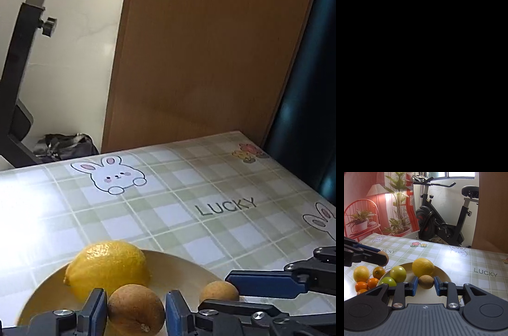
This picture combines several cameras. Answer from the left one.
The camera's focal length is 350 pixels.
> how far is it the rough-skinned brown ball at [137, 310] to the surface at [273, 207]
Approximately 34 centimetres.
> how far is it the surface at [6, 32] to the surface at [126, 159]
Approximately 88 centimetres.
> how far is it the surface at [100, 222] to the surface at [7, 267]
Approximately 11 centimetres.
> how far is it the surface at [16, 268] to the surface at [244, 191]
Approximately 31 centimetres.
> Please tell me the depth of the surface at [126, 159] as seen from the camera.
Its depth is about 47 centimetres.
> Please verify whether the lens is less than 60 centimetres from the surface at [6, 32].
No
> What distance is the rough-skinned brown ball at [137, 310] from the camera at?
Close to 13 centimetres.
